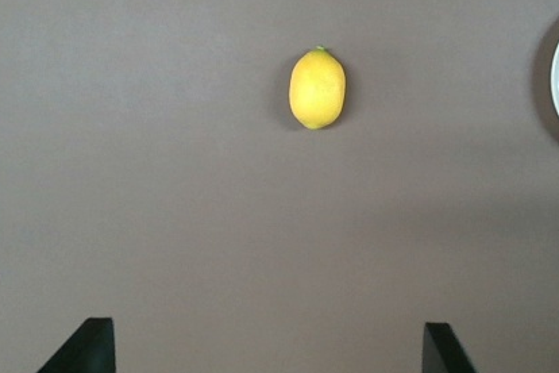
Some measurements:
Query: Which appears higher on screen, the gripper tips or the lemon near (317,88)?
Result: the lemon near (317,88)
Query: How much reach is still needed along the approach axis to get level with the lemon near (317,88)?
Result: 41.5 centimetres
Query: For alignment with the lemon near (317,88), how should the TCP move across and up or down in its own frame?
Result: right by 2.6 centimetres; up by 9.3 centimetres
